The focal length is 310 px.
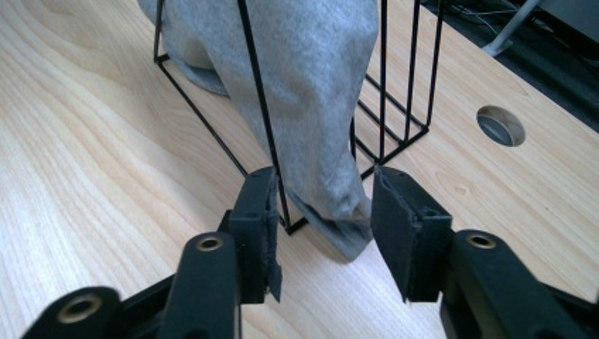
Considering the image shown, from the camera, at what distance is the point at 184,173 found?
222 millimetres

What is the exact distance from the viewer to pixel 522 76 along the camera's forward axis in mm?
1386

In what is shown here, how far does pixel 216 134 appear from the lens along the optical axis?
0.786 feet

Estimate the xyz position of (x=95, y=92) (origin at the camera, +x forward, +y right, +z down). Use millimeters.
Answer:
(244, -163, -61)

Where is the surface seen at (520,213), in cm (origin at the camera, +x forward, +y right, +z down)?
(25.2, 18.3, 3.7)

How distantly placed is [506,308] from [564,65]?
6.467ft

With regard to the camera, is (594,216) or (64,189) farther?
(594,216)

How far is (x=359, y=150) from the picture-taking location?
258 millimetres

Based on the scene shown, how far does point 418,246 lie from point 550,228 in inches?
9.95

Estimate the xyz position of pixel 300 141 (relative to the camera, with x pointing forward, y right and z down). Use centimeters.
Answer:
(16.3, 0.1, -1.4)

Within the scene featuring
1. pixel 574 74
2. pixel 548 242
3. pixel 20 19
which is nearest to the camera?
pixel 548 242

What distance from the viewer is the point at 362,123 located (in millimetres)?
273

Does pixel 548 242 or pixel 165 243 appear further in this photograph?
pixel 548 242

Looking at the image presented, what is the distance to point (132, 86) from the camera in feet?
0.828

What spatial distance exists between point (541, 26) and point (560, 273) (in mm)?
1938

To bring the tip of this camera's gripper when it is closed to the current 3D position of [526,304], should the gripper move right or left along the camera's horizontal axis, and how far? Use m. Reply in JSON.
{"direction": "right", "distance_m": 0.029}

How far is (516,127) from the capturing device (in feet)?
1.016

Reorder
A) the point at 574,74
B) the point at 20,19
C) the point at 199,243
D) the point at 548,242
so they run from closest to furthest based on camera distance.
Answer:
the point at 199,243, the point at 548,242, the point at 20,19, the point at 574,74

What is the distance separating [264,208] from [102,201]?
17.5 cm

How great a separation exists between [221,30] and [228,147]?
87 millimetres

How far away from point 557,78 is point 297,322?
180.2cm

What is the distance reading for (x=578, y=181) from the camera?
27.9cm

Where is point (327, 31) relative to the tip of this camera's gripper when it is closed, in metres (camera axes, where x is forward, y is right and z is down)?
(0.022, 0.004, -0.067)

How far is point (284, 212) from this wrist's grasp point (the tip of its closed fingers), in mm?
91

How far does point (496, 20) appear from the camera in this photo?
61.08 inches

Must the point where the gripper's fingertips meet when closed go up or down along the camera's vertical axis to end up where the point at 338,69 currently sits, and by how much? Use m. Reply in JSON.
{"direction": "up", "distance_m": 0.052}
